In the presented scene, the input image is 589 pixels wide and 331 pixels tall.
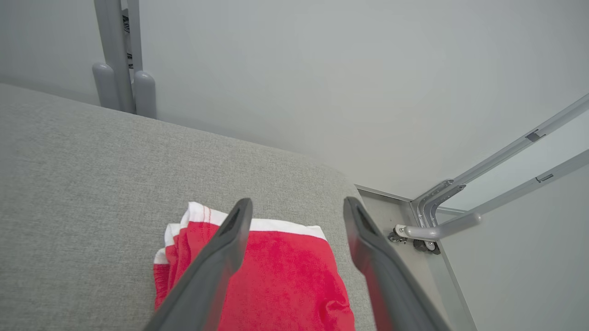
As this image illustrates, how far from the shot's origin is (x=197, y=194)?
0.743 feet

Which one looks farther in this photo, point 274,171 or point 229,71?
point 229,71

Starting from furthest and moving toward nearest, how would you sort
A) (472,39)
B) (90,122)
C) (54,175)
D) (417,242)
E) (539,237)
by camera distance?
(417,242) → (539,237) → (472,39) → (90,122) → (54,175)

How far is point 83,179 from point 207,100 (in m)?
0.387

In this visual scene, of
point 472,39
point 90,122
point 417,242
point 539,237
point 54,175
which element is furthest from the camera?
point 417,242

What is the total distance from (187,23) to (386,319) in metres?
0.513

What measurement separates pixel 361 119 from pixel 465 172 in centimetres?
47.7

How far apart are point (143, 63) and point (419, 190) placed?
920 millimetres

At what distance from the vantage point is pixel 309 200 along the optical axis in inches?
11.59

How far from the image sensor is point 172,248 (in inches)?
6.24

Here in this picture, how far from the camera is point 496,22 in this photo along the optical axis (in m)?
0.403

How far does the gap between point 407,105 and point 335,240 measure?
442 mm

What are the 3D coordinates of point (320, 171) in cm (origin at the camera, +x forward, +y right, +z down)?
(34.7, 4.0, -1.9)

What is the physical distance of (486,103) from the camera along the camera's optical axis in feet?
1.792

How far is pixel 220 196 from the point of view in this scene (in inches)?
9.31

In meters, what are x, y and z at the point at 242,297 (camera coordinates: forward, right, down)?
(0.169, -0.038, 0.085)

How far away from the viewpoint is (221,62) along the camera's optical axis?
0.456 metres

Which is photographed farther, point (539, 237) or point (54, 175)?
point (539, 237)

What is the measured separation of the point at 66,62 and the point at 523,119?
1087mm

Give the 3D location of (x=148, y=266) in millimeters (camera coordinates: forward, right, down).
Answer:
(172, -111, 63)

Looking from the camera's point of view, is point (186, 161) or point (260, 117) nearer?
point (186, 161)

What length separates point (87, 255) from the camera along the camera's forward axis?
0.522 feet

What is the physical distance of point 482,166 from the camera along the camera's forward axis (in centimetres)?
73.3
